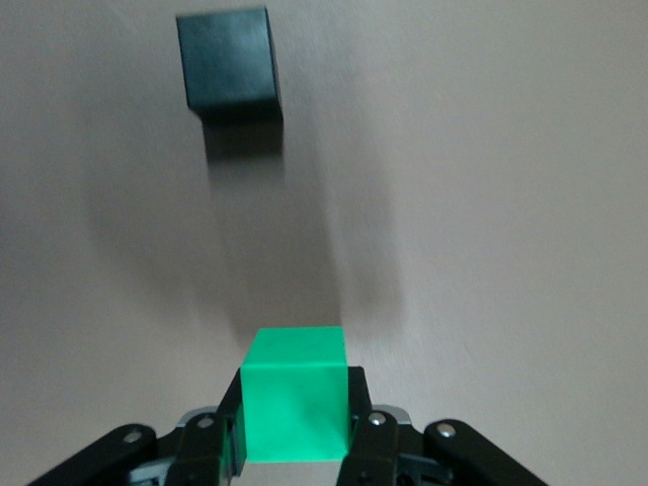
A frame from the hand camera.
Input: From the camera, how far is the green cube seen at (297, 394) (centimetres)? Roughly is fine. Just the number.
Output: 12
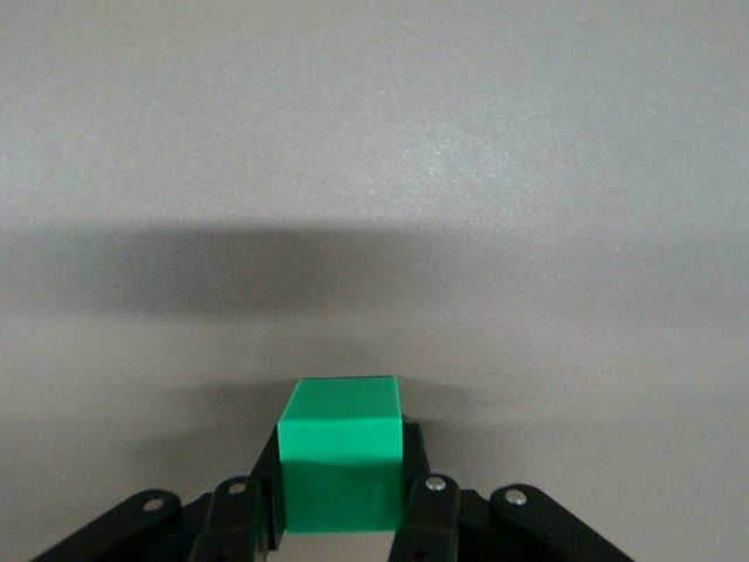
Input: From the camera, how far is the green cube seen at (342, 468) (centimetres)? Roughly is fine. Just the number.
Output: 12
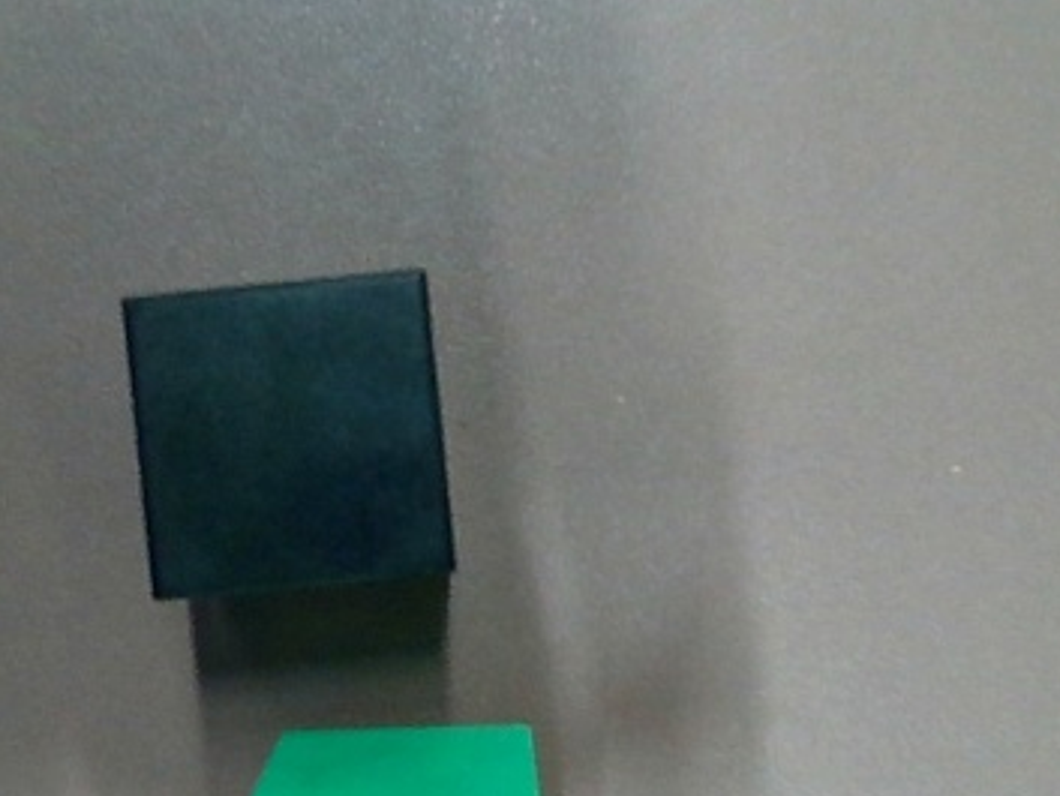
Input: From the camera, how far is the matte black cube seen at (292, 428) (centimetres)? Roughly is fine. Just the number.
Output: 12
